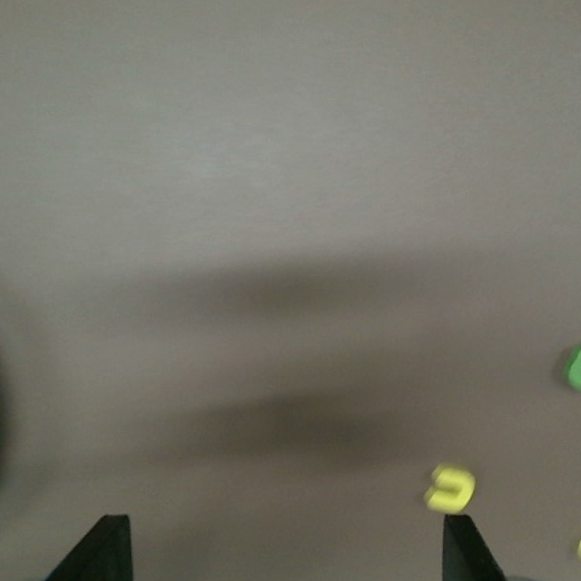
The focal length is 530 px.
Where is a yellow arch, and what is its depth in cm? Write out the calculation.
Location: (451, 487)
Edges: (443, 512), (458, 466)
Apparent span = √((458 - 443)² + (512 - 466)²) = 48 px
Actual span ≈ 3.0 cm
Distance = focal length × actual span / apparent span = 530 × 3.0 / 48 = 33.1 cm
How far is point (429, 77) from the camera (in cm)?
27.2
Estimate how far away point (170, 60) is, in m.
0.258
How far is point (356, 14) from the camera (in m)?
0.263
